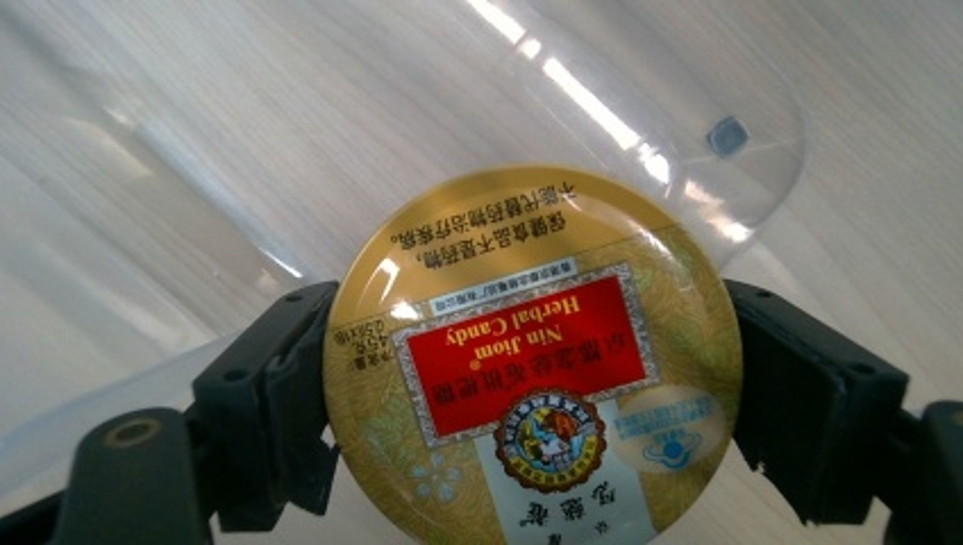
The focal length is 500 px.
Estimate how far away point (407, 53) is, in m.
0.15
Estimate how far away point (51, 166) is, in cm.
14.0
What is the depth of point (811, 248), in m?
0.16
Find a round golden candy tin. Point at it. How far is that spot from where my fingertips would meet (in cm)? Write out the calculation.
Where the fingertips would meet: at (519, 301), depth ≈ 11.2 cm
Round golden candy tin: at (532, 357), depth ≈ 7.4 cm
Ahead = object depth - fingertip depth = 7.4 - 11.2 = -3.8 cm
Right of the fingertips ≈ -0.1 cm
Down from the fingertips ≈ 0.6 cm
Total distance = √(ahead² + right² + down²) = √((-3.8)² + (-0.1)² + 0.6²) = 3.8 cm
